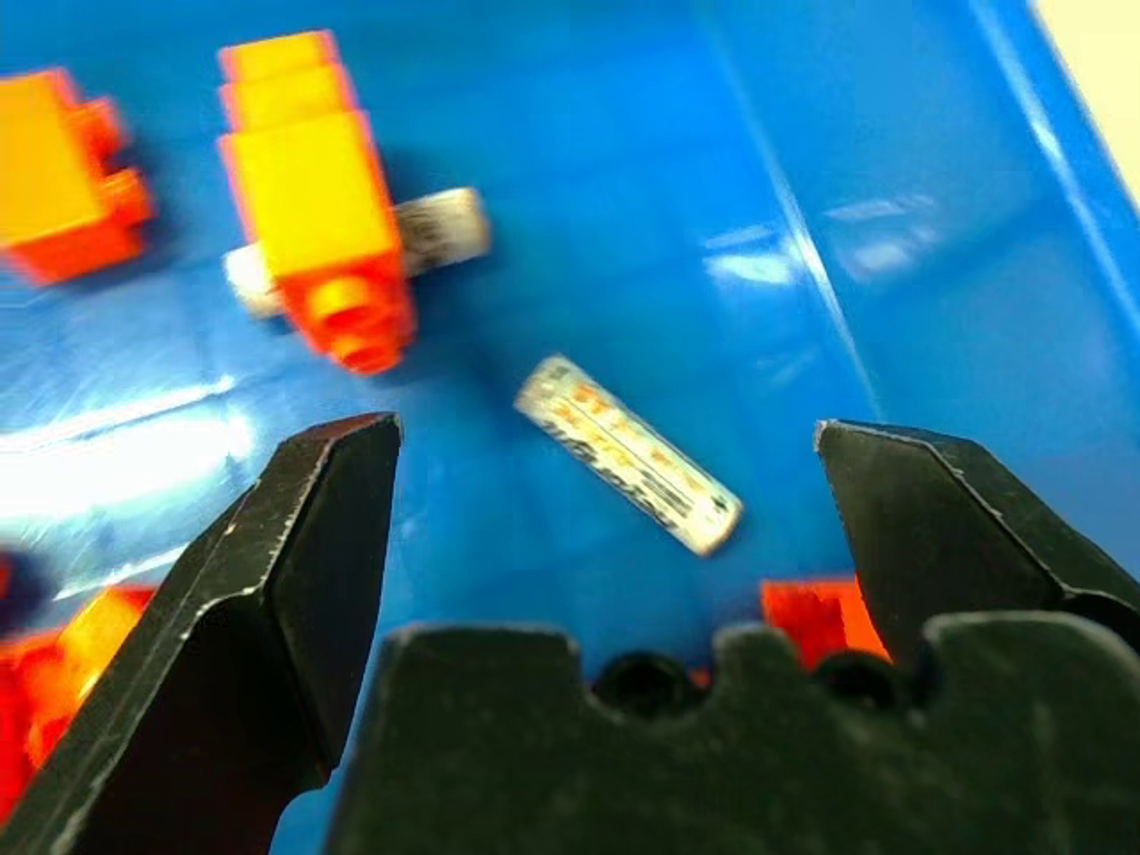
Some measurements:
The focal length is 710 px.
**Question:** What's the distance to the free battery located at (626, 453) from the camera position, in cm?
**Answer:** That's 13.4 cm.

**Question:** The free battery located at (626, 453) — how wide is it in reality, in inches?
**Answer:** About 0.5 in.

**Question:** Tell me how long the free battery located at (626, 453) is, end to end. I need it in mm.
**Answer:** Approximately 50 mm.

